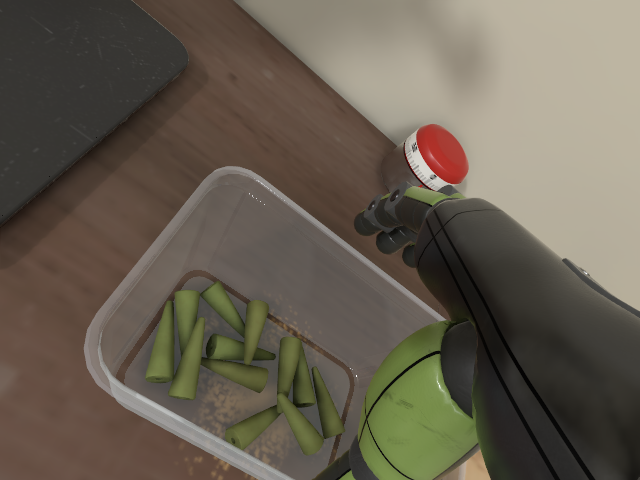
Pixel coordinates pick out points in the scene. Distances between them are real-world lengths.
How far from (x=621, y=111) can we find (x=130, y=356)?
0.412 meters

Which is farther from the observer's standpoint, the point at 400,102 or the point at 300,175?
the point at 400,102

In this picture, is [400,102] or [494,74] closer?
[494,74]

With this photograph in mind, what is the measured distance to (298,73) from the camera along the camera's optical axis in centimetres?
39.7

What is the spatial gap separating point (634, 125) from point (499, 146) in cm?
10.6

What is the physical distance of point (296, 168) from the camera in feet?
1.117

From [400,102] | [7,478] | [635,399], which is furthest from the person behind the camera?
[400,102]

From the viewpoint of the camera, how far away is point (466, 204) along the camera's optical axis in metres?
0.129

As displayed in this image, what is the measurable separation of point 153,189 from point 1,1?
12.9cm

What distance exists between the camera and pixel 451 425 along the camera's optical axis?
0.092 meters

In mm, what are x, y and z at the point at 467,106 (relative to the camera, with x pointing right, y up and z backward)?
(137, 124, -391)

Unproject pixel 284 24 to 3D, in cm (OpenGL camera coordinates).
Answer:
(-3.3, 20.0, -39.1)

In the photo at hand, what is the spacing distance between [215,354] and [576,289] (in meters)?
0.183

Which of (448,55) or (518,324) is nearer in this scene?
(518,324)

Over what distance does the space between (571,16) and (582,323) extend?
336 millimetres

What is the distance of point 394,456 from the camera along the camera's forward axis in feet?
0.338

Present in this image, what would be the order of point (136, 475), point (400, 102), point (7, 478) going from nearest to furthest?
point (7, 478), point (136, 475), point (400, 102)

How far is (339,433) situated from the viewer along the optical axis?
244 millimetres

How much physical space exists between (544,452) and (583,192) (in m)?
0.423

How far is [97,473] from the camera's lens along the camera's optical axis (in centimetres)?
18.6

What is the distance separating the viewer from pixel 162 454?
20.3cm

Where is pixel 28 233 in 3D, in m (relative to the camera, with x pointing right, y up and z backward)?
(-0.146, 0.003, -0.210)

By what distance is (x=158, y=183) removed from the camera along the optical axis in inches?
10.38
